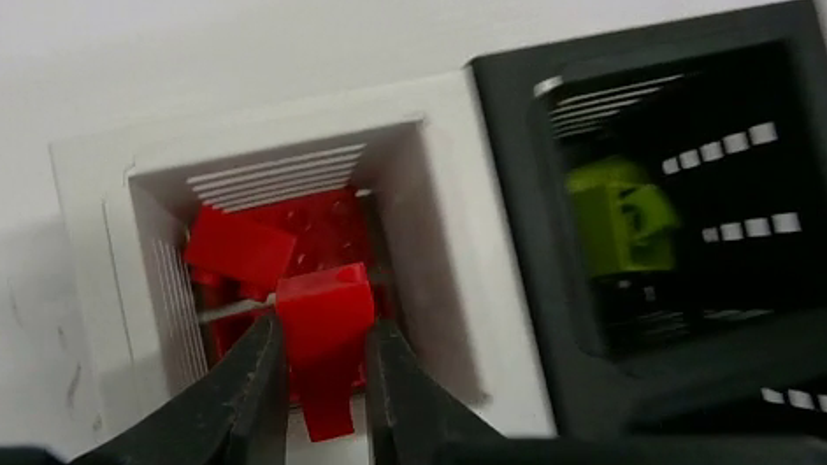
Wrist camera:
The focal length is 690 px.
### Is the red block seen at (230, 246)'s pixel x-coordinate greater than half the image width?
no

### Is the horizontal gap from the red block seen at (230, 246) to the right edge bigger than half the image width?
yes

